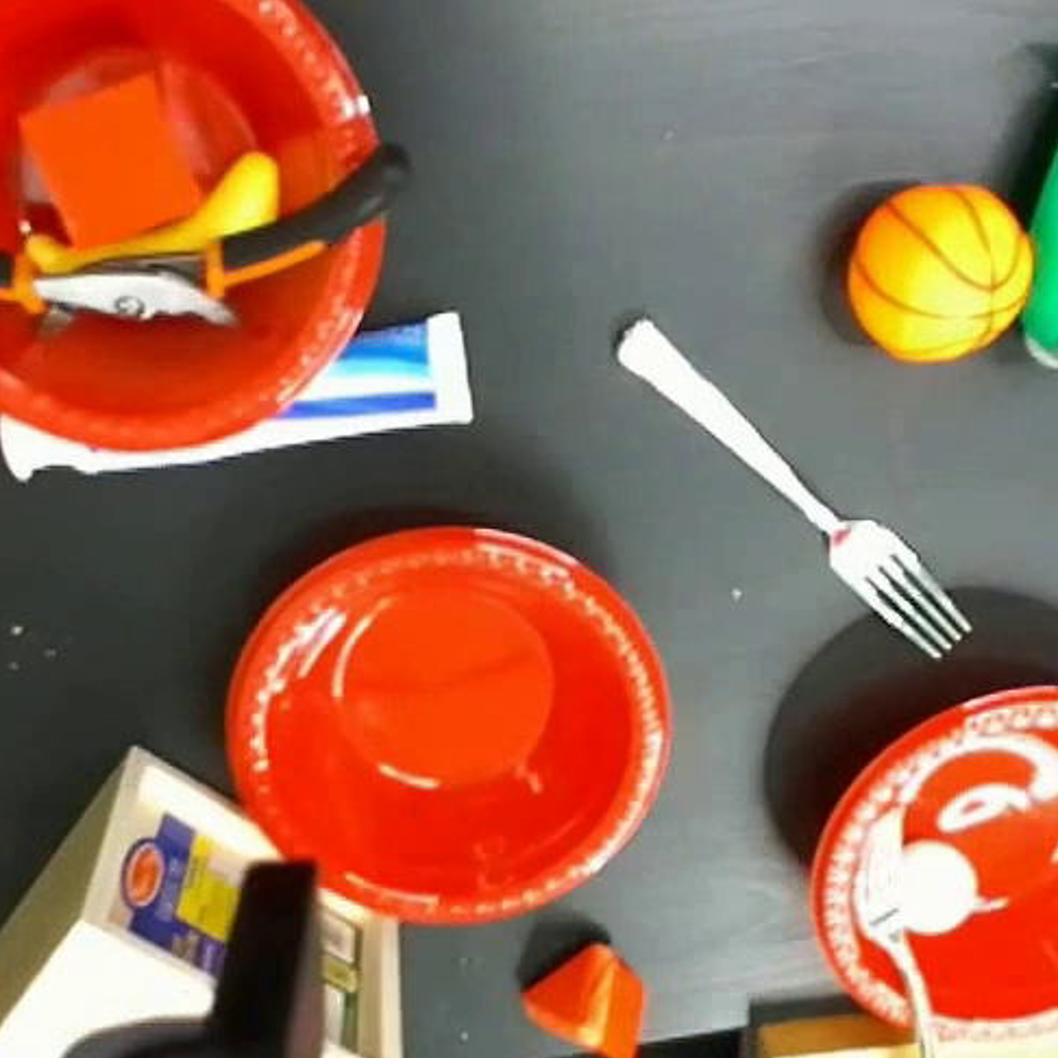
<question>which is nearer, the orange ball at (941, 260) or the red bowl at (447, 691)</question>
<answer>The orange ball.</answer>
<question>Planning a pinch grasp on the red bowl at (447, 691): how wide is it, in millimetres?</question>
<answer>It measures about 176 millimetres.</answer>
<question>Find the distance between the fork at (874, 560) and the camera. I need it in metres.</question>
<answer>0.667 metres or so.</answer>
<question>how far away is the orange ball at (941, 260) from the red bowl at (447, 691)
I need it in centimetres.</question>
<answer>That's roughly 25.9 centimetres.</answer>
